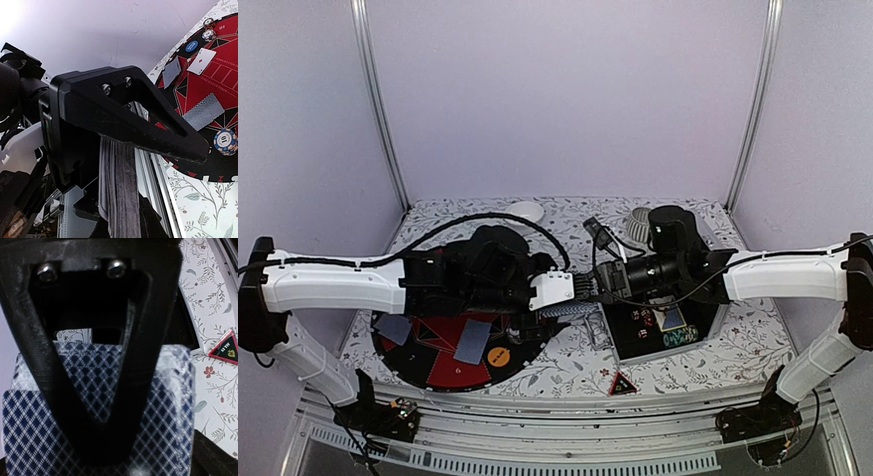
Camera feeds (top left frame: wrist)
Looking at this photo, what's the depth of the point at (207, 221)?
0.217 metres

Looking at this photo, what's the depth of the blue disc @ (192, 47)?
0.462 metres

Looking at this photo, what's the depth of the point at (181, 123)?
0.093 metres

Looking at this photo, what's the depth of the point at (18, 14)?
0.483 metres

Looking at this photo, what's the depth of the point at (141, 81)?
0.110 metres

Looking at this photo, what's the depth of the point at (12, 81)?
0.128 metres

